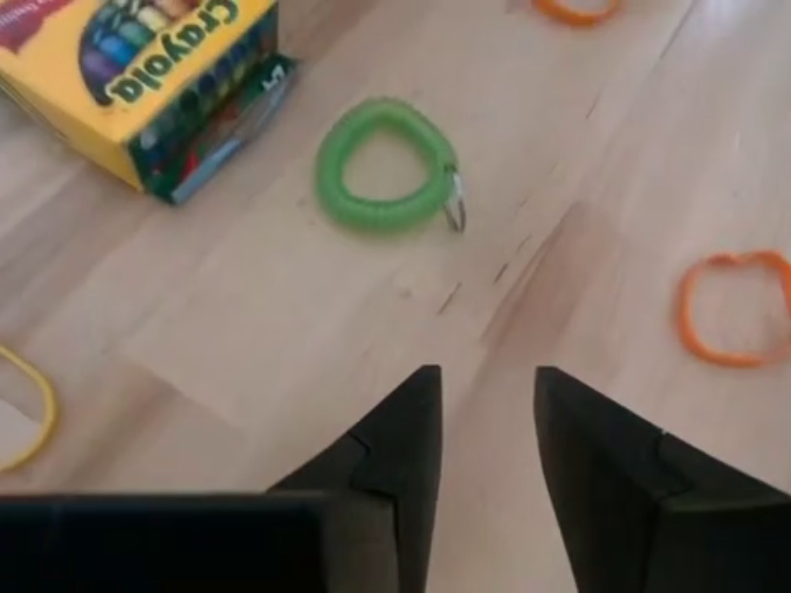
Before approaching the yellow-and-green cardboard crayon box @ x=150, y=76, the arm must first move 9.5cm to the left and 6.4cm up.
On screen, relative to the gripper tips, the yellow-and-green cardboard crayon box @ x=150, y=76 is higher.
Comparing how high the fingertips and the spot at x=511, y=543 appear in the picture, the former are higher.
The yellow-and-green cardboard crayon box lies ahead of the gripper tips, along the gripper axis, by 6.9cm.
